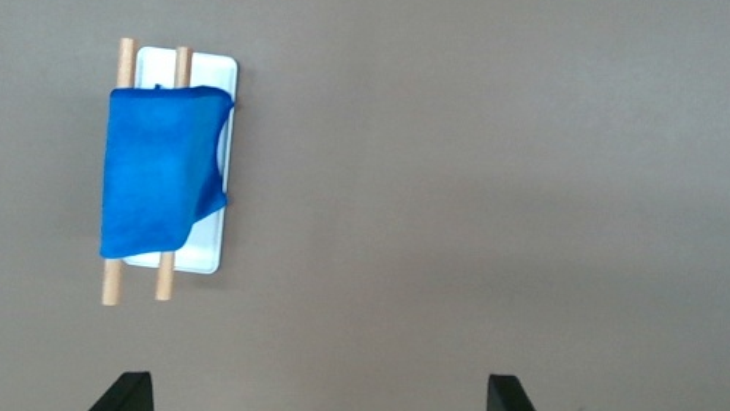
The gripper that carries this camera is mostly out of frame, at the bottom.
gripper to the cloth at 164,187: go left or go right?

left

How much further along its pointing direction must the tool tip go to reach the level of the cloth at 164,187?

14.2 in

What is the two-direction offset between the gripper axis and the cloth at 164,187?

left by 6.5 in, up by 1.5 in

